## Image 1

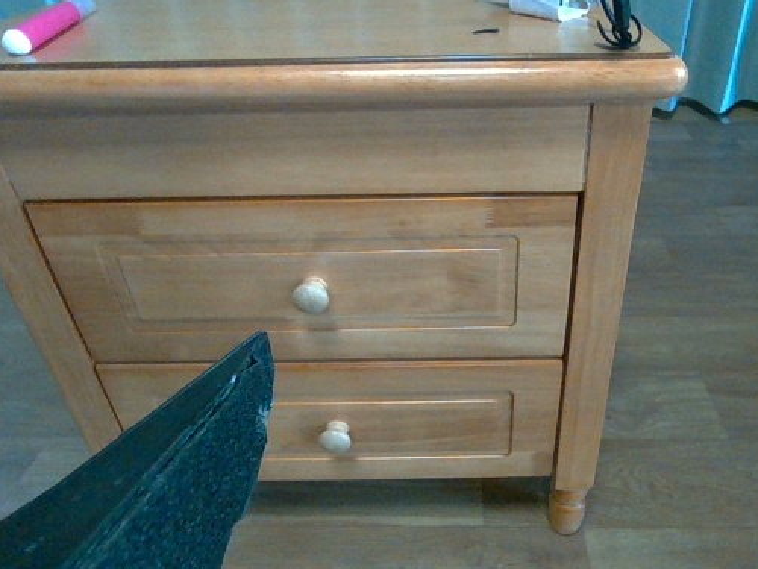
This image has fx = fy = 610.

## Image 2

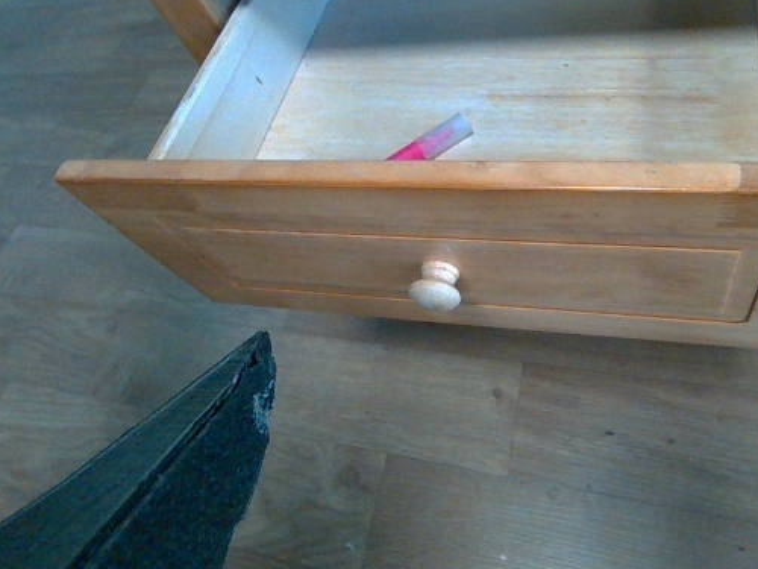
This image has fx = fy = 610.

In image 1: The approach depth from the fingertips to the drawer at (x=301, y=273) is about 0.278 meters.
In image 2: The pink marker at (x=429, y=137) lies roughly 0.300 meters from the fingertips.
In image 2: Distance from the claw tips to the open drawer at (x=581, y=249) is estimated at 0.162 meters.
